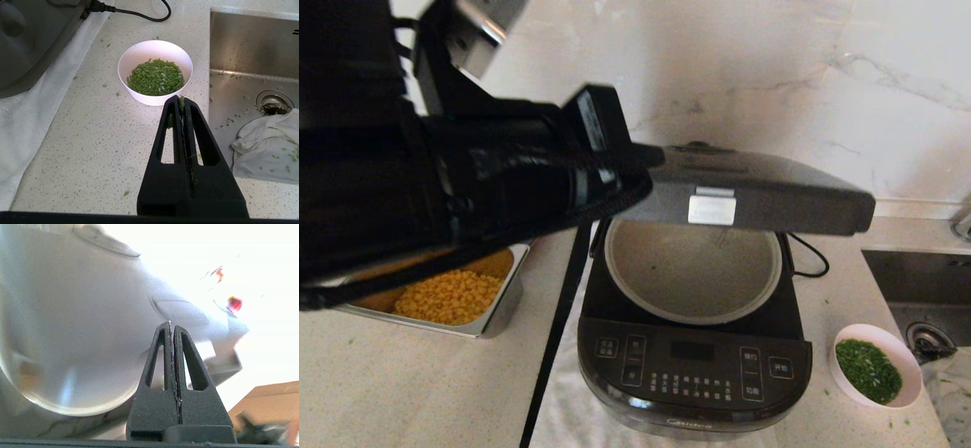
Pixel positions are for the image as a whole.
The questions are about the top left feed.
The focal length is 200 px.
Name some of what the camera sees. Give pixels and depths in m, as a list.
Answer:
- bowl (155, 53): 0.381 m

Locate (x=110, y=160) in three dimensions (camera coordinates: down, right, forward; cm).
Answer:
(7.5, -6.0, 31.2)

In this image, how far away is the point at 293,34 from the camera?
0.51 metres

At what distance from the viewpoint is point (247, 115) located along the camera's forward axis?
0.56m

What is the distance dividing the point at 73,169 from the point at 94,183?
42 millimetres

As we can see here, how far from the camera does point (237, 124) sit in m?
0.54

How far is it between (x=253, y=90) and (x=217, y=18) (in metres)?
0.25

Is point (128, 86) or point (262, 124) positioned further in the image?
point (262, 124)

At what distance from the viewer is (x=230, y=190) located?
0.07m

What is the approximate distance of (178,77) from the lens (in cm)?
36.8

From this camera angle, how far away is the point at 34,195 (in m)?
0.29

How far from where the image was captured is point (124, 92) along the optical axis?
0.38 meters

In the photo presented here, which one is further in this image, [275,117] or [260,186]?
[275,117]

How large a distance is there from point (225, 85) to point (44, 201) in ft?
1.80

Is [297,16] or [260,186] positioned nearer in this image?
[260,186]

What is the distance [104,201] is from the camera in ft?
0.92

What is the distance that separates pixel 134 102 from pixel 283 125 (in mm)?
429

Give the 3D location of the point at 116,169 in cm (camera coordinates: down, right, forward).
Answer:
(8.6, -4.8, 30.4)
